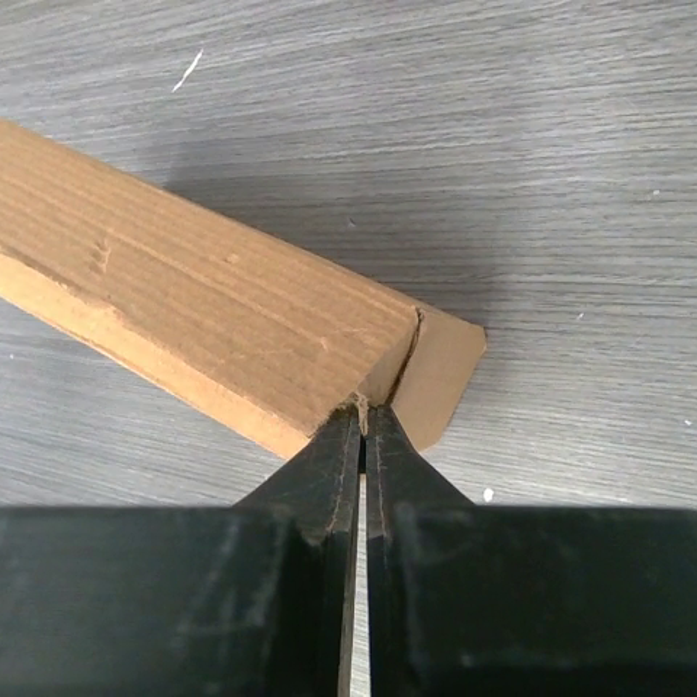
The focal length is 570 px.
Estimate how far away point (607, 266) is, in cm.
20.6
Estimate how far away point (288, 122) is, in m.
0.252
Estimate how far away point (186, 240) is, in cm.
15.8
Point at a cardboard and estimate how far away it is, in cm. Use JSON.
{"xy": [257, 330], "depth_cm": 13.8}
